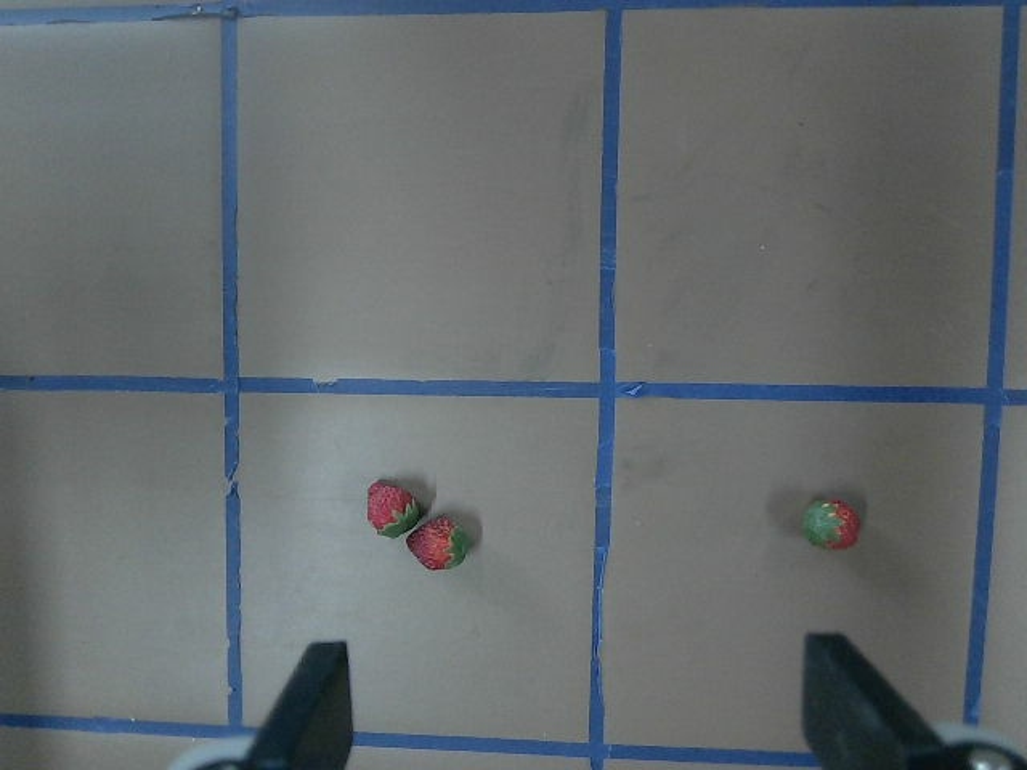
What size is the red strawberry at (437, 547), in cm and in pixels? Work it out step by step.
Physical size ≈ 3.1 cm
Opposite edges: (422, 563), (458, 526)
Size in the image = √((458 - 422)² + (563 - 526)²) = 52 px
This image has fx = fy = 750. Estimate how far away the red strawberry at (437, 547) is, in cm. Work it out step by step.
Depth = focal length · physical size / size in the image = 750 · 3.1 / 52 = 44.7 cm
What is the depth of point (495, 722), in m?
0.49
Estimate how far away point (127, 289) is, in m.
0.49
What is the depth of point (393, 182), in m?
0.47
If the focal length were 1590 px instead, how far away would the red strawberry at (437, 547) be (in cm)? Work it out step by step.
Depth = focal length · physical size / size in the image = 1590 · 3.1 / 52 = 94.8 cm
